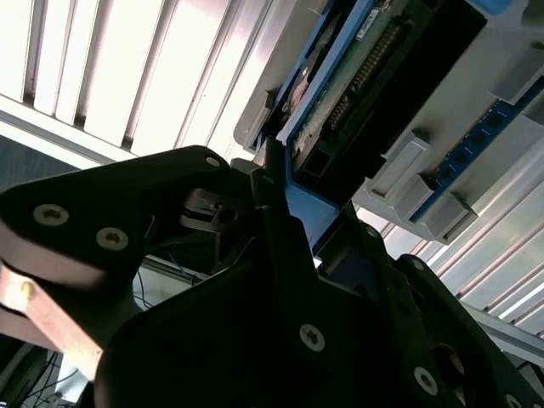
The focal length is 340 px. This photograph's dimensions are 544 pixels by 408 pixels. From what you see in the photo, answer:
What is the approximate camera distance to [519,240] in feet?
1.012

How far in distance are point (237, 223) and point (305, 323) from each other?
0.162 ft

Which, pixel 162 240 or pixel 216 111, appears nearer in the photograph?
pixel 162 240

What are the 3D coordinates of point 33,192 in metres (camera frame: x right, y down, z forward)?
(-0.049, -0.002, 0.069)

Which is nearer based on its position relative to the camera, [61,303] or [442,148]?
[61,303]

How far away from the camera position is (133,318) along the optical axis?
0.061m

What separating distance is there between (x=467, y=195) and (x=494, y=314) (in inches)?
6.68

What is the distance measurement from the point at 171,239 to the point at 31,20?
233 millimetres

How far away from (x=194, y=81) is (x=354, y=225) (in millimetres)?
184

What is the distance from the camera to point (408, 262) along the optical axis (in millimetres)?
114

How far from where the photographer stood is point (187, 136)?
0.896ft

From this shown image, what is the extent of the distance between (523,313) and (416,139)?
0.259m

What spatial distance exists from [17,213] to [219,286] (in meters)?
0.042

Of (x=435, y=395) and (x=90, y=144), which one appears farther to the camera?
(x=90, y=144)

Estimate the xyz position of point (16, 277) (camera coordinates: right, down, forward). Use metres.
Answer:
(-0.049, 0.015, 0.064)

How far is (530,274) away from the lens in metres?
0.330

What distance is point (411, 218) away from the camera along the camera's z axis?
0.271 m

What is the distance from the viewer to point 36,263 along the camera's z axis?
0.062m

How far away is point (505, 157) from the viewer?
26.2cm

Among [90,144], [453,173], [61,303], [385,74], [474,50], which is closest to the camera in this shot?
[61,303]

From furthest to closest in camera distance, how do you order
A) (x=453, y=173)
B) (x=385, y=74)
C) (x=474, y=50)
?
(x=453, y=173) > (x=474, y=50) > (x=385, y=74)

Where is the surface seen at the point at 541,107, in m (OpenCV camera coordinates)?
(0.192, -0.067, 0.236)

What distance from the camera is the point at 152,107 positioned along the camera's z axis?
26.2 cm
